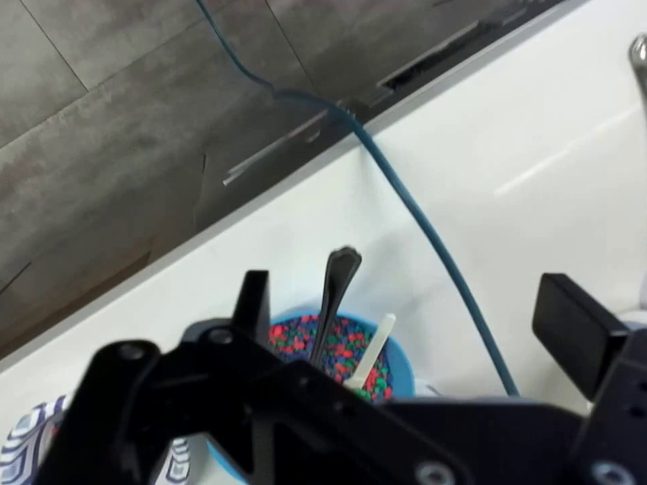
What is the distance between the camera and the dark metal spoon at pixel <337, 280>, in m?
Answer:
Roughly 0.416 meters.
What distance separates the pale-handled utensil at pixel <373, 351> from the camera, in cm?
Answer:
It's roughly 39.6 centimeters from the lens.
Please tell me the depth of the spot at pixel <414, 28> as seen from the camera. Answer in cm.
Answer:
About 134.7 centimeters from the camera.
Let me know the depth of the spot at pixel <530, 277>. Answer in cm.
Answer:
Depth: 50.5 centimeters.
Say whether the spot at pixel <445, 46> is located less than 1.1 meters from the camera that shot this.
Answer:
yes
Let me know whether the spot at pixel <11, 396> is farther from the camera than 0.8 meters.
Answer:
no
